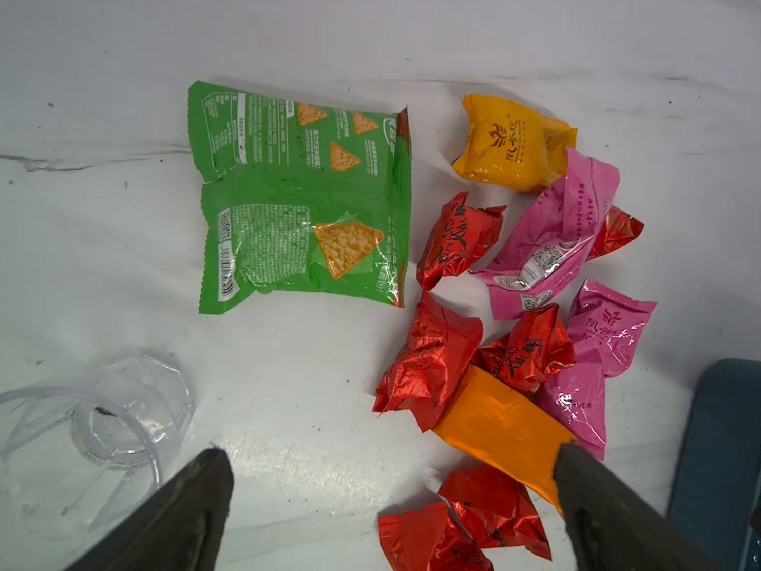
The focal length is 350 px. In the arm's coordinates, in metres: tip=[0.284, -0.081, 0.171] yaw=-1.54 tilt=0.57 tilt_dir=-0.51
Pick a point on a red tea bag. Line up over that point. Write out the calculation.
Red tea bag: pixel (465, 231)
Spot straight below the gripper: (306, 342)
Gap right in the picture: about 0.097 m
Gap up in the picture: about 0.070 m
Picture right, in the arm's axes = (cos(yaw), sin(yaw)) = (cos(-1.54), sin(-1.54)) = (0.031, -1.000)
Picture up, in the arm's axes = (-sin(yaw), cos(yaw)) = (1.000, 0.031)
Move = gap right * picture right + gap up * picture up = 0.097 * (0.031, -1.000) + 0.070 * (1.000, 0.031) = (0.073, -0.095) m
New position = tip + move = (0.284, -0.081) + (0.073, -0.095) = (0.357, -0.176) m
Length of the move = sqrt(0.073^2 + (-0.095)^2) = 0.120 m
Already lined up (within 0.02 m)? 0.120 >= 0.02, so no
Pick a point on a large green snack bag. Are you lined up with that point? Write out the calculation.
Large green snack bag: pixel (305, 169)
Spot straight below the gripper: (306, 342)
Gap right in the picture: about -0.005 m
Gap up in the picture: about 0.102 m
Picture right, in the arm's axes = (cos(yaw), sin(yaw)) = (cos(-1.54), sin(-1.54)) = (0.031, -1.000)
Picture up, in the arm's axes = (-sin(yaw), cos(yaw)) = (1.000, 0.031)
Move = gap right * picture right + gap up * picture up = -0.005 * (0.031, -1.000) + 0.102 * (1.000, 0.031) = (0.102, 0.008) m
New position = tip + move = (0.284, -0.081) + (0.102, 0.008) = (0.386, -0.073) m
Length of the move = sqrt(0.102^2 + 0.008^2) = 0.102 m
Lined up (within 0.02 m)? 0.102 >= 0.02, so no
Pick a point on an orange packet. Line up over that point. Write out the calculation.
Orange packet: pixel (520, 141)
Spot straight below the gripper: (306, 342)
Gap right in the picture: about 0.148 m
Gap up in the picture: about 0.133 m
Picture right, in the arm's axes = (cos(yaw), sin(yaw)) = (cos(-1.54), sin(-1.54)) = (0.031, -1.000)
Picture up, in the arm's axes = (-sin(yaw), cos(yaw)) = (1.000, 0.031)
Move = gap right * picture right + gap up * picture up = 0.148 * (0.031, -1.000) + 0.133 * (1.000, 0.031) = (0.138, -0.144) m
New position = tip + move = (0.284, -0.081) + (0.138, -0.144) = (0.422, -0.225) m
Length of the move = sqrt(0.138^2 + (-0.144)^2) = 0.199 m
Already lined up (within 0.02 m)? 0.199 >= 0.02, so no
